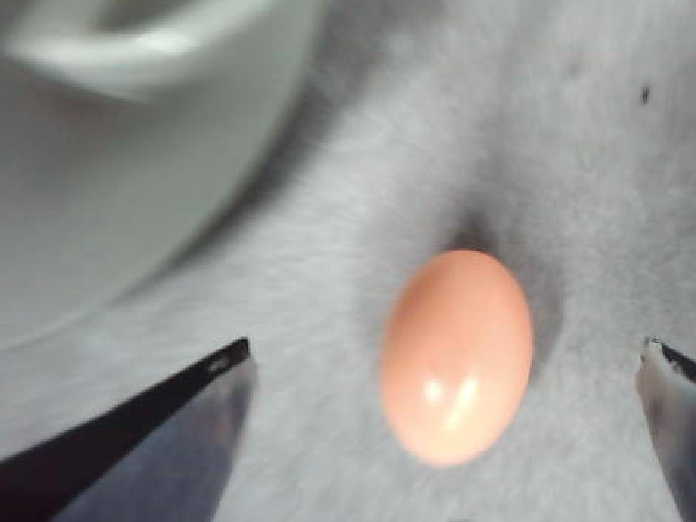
What's the actual width across the brown egg (cm)?
Answer:
The breadth of the brown egg is about 3.9 cm.
Let me know the depth of the brown egg. Measure in cm.
Answer:
The camera depth at the brown egg is 17.0 cm.
What size is the brown egg along its longest edge (cm)?
Answer:
The actual length of the brown egg is close to 5.6 cm.
